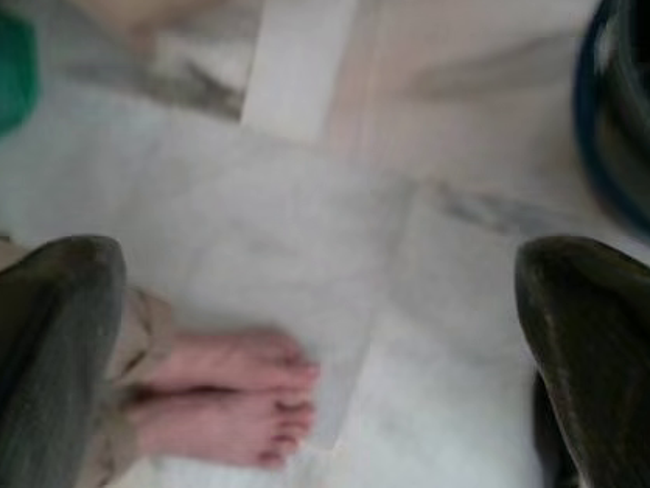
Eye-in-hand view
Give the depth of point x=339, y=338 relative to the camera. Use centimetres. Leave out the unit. 71
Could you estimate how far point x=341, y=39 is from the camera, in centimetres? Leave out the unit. 76
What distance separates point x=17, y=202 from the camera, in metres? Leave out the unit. 0.84
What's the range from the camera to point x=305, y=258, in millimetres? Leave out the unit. 736
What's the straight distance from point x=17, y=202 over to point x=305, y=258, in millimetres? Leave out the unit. 425
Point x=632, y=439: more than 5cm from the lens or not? Yes.
